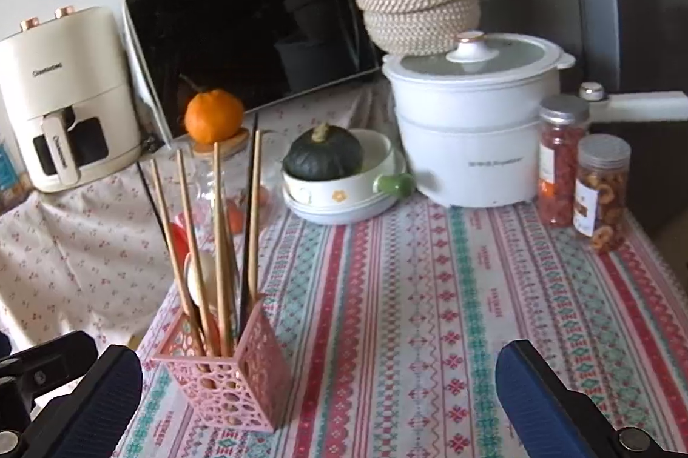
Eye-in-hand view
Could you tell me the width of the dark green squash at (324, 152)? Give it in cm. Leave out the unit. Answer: 10.0
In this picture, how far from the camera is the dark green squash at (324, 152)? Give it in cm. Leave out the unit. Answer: 57.7
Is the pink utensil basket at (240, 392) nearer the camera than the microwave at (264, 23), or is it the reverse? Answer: pink utensil basket
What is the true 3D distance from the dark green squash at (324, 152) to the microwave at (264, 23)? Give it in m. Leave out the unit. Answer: 0.267
